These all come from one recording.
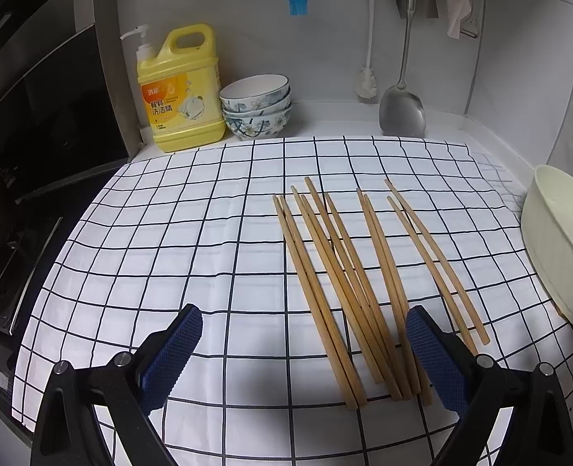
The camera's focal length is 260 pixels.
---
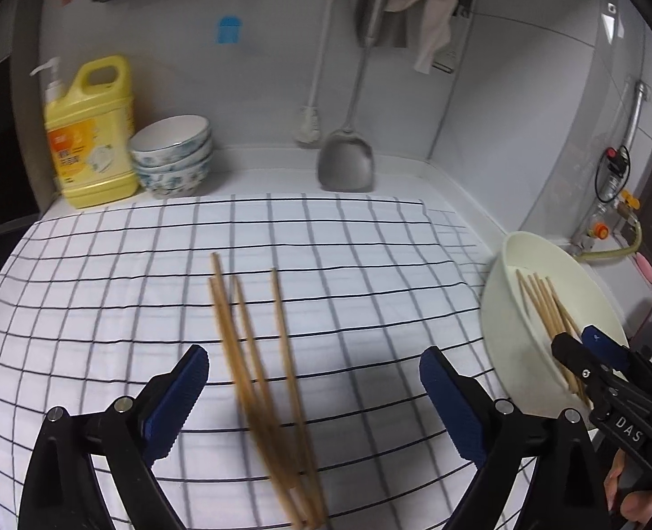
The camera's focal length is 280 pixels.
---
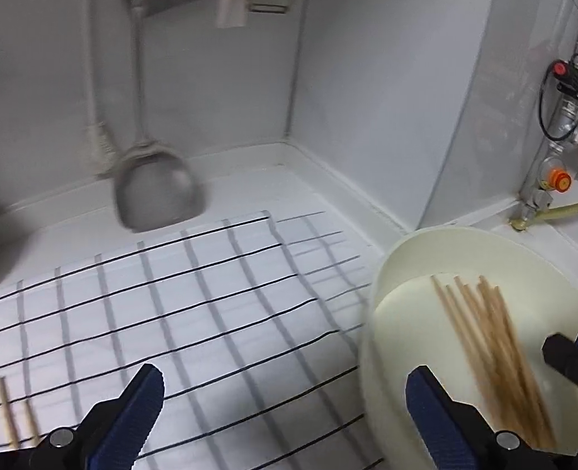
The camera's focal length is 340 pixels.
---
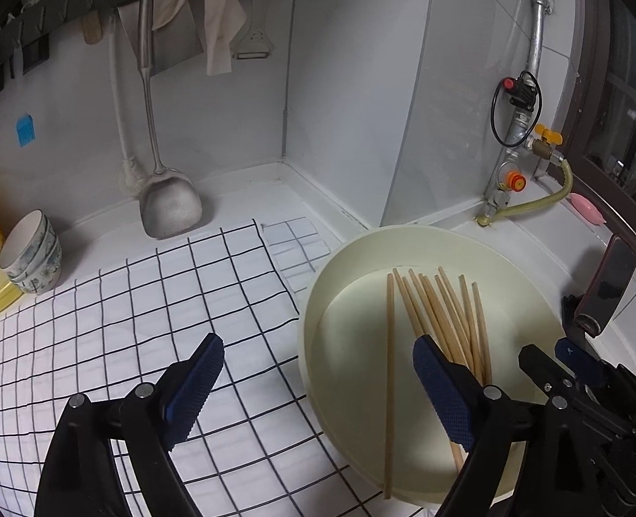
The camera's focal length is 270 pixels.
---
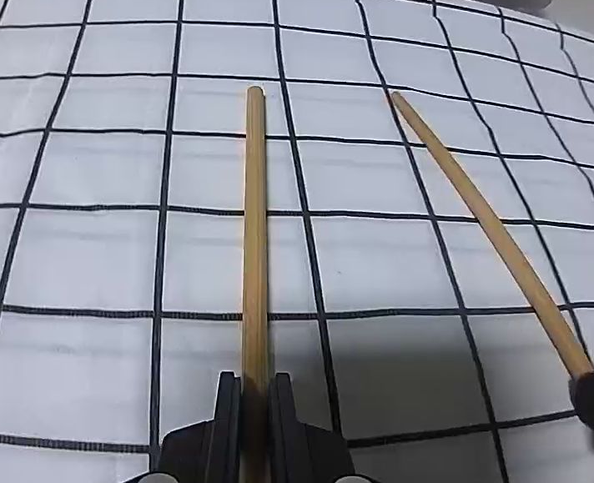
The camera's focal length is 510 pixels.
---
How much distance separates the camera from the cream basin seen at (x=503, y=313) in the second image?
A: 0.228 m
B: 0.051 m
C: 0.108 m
A

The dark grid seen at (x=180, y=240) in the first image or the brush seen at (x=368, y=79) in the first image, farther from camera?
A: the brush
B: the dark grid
A

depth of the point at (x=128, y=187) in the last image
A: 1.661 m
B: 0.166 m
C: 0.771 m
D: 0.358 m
B

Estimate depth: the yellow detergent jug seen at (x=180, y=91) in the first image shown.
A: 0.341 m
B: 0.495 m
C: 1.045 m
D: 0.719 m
A

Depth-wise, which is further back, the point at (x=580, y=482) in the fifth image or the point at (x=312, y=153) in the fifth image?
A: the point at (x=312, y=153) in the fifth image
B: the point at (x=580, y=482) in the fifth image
A

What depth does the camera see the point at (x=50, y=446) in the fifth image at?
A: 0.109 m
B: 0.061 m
A

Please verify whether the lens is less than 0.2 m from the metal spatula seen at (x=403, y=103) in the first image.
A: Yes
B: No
B

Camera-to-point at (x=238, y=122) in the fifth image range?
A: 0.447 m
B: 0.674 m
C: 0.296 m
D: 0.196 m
D

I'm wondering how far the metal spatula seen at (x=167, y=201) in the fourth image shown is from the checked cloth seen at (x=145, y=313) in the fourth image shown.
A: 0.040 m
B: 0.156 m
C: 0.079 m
B

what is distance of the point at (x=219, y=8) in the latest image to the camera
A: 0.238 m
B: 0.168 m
A

